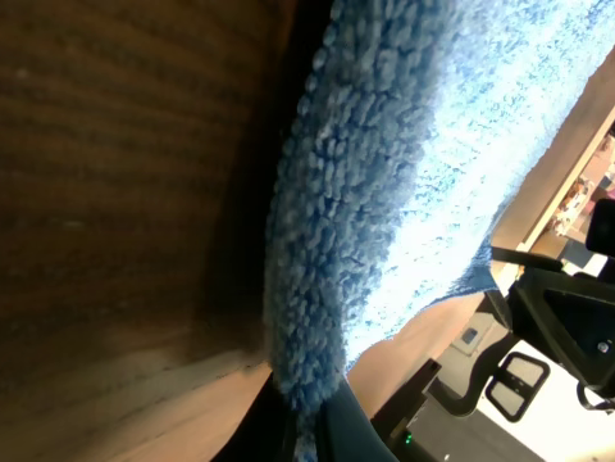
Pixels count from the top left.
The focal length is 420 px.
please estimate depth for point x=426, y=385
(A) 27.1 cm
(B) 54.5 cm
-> B
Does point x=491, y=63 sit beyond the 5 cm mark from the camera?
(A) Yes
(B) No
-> A
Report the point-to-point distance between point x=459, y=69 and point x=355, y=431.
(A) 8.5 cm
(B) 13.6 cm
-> A
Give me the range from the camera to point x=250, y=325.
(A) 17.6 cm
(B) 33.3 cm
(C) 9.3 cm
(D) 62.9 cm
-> C
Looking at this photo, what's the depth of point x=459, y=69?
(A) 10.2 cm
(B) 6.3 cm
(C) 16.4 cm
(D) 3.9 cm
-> A
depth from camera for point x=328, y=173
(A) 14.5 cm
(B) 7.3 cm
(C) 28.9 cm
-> B
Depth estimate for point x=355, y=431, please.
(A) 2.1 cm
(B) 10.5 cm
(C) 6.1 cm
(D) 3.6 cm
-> C
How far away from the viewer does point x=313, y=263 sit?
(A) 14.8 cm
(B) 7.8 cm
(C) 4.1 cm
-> B
